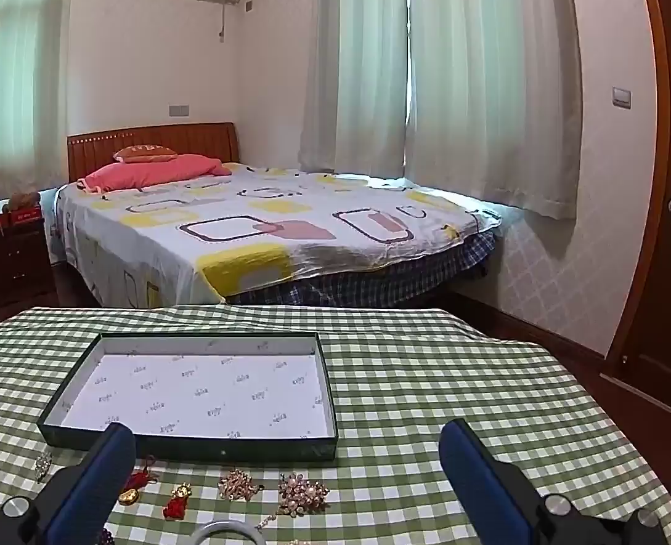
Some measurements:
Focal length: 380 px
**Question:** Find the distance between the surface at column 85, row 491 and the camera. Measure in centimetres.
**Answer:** Roughly 6.0 centimetres from the viewpoint.

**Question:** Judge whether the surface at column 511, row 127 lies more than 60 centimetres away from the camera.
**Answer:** Yes

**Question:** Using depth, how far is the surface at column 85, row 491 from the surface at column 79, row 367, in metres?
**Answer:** About 0.450 metres apart.

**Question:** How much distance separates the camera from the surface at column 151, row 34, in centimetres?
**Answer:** Roughly 220.4 centimetres from the viewpoint.

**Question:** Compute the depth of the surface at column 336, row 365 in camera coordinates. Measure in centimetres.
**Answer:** It's 51.9 centimetres away.

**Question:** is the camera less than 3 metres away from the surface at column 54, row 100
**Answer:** Yes

